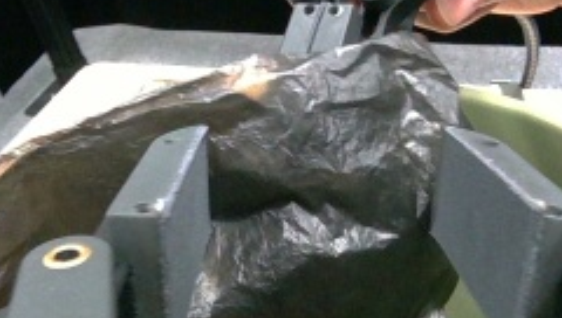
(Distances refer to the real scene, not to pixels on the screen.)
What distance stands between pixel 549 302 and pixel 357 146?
0.151ft

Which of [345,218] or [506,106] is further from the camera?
[506,106]

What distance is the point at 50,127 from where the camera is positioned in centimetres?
57.0

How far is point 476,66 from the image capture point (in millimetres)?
1520

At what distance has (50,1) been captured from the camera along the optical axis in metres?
1.513

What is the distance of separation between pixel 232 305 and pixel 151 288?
0.098ft

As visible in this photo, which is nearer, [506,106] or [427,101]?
[427,101]

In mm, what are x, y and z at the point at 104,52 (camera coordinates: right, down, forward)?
(-608, -368, 1725)

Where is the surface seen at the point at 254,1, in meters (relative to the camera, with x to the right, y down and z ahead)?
(-0.077, -0.453, 1.432)

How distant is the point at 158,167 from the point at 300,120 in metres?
0.032

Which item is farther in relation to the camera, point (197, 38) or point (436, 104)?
point (197, 38)

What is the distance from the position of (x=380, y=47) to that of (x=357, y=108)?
1.6 centimetres

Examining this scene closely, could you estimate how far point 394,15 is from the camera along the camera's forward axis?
137 millimetres

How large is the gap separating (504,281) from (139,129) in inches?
2.77

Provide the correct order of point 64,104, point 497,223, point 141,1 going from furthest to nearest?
point 141,1, point 64,104, point 497,223

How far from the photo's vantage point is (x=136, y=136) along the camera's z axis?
0.101 metres

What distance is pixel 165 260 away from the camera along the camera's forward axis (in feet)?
0.230

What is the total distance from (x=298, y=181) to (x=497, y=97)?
0.484 feet

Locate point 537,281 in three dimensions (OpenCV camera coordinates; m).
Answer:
(0.036, 0.017, 0.072)

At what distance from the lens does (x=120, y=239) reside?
0.226 feet

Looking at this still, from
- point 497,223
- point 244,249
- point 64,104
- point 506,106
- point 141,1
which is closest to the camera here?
point 497,223

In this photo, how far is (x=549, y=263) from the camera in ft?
0.232

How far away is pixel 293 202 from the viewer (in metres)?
0.102
